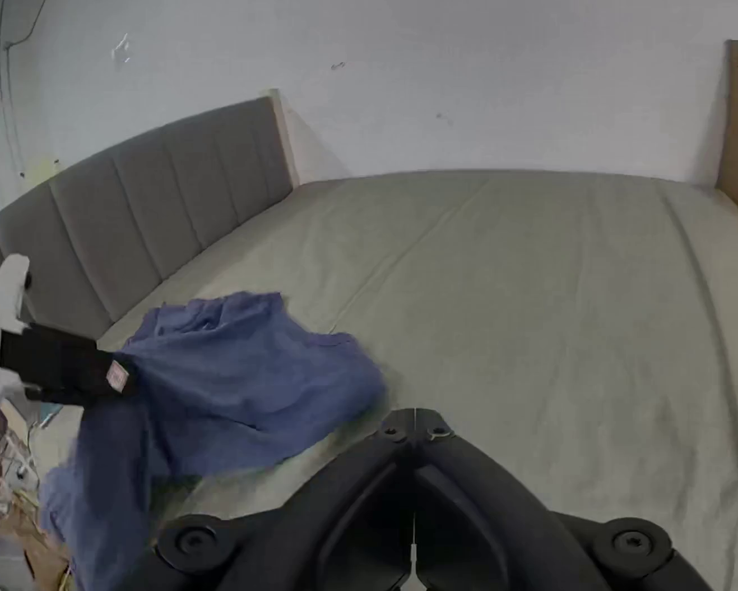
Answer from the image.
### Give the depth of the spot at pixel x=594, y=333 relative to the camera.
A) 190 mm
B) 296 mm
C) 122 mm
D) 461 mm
B

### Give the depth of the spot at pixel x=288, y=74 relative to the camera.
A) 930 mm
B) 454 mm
A

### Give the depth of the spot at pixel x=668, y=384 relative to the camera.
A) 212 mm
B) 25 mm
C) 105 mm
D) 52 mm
A

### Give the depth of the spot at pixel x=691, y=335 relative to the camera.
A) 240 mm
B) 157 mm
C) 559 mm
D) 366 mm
A

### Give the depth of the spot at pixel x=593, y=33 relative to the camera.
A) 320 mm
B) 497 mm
B

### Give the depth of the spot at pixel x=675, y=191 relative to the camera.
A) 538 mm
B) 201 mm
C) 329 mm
A

